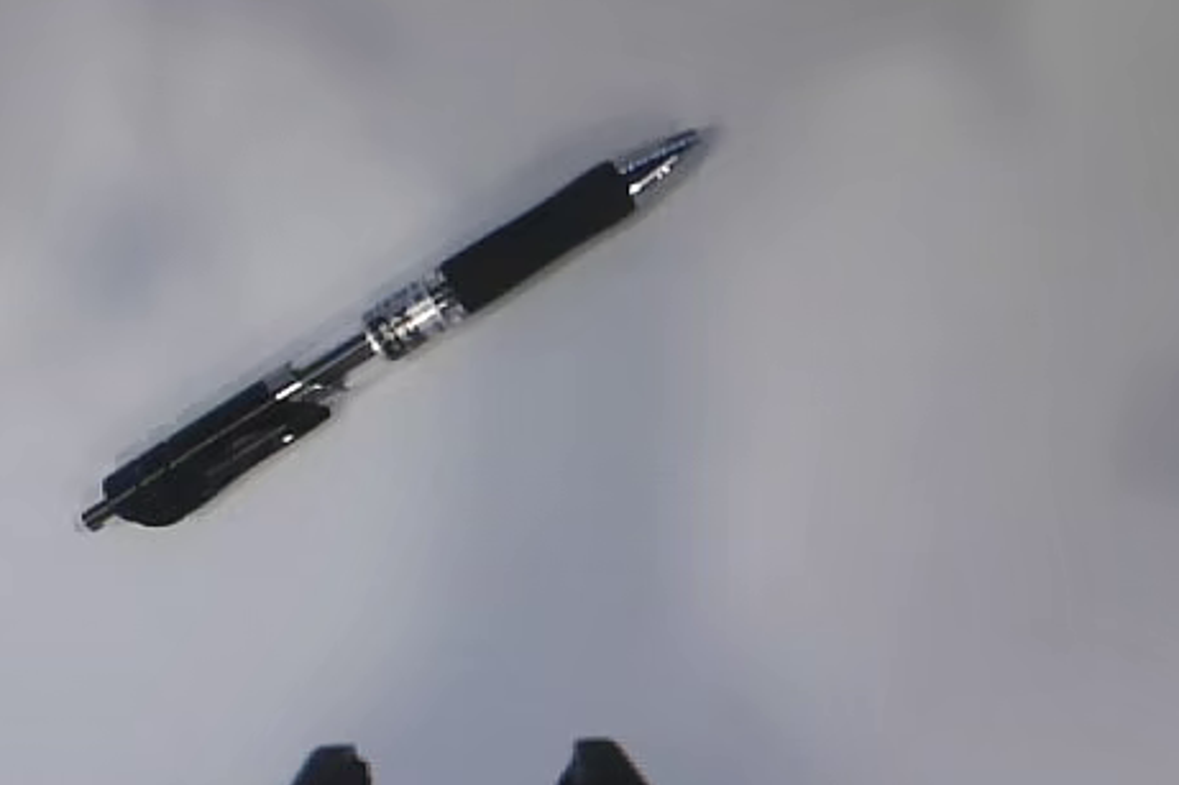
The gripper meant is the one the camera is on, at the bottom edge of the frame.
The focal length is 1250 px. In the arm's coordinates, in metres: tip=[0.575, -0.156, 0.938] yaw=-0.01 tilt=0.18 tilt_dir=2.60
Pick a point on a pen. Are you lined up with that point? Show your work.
Pen: at (182, 474)
Spot straight below the gripper: (549, 410)
Offset right in the image ≈ -0.074 m
Offset up in the image ≈ -0.014 m
Image right, in the arm's axes = (cos(yaw), sin(yaw)) = (cos(-0.01), sin(-0.01)) = (1.000, -0.010)
Image up, in the arm's axes = (-sin(yaw), cos(yaw)) = (0.010, 1.000)
Move = offset right · image right + offset up · image up = -0.074 · (1.000, -0.010) + (-0.014) · (0.010, 1.000) = (-0.074, -0.013) m
New position = tip + move = (0.575, -0.156) + (-0.074, -0.013) = (0.501, -0.169) m
Length of the move = √((-0.074)² + (-0.013)²) = 0.075 m
Lined up (within 0.02 m)? 0.075 ≥ 0.02, so no
